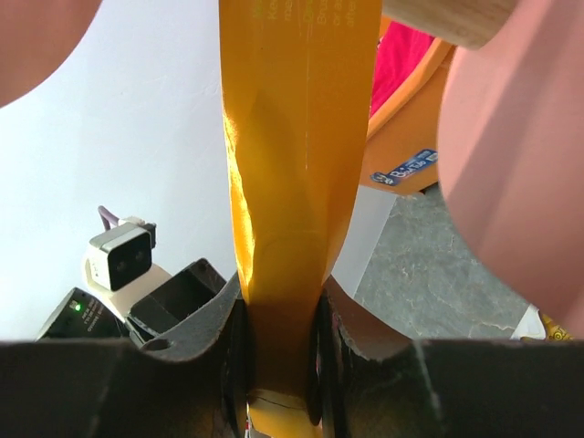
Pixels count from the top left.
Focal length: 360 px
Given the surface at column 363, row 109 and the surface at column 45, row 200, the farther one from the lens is the surface at column 45, row 200.
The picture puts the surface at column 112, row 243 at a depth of 272 mm.
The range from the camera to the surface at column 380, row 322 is 85 mm.
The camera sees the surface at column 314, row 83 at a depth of 79 mm.
